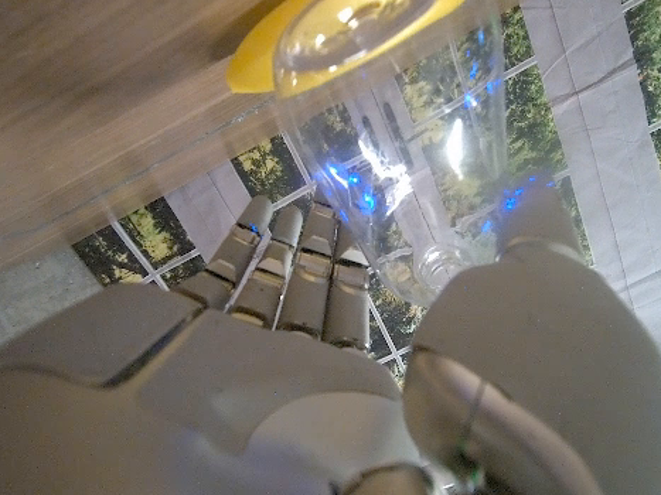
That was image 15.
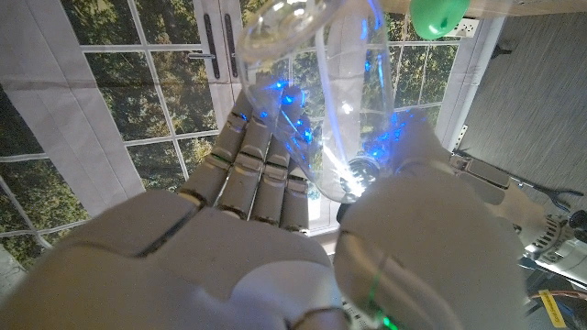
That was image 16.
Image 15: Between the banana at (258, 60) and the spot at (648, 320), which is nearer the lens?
the banana at (258, 60)
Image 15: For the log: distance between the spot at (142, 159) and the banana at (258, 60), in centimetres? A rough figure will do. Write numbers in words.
twenty-one centimetres
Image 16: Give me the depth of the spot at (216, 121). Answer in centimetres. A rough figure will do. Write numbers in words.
fifty-seven centimetres
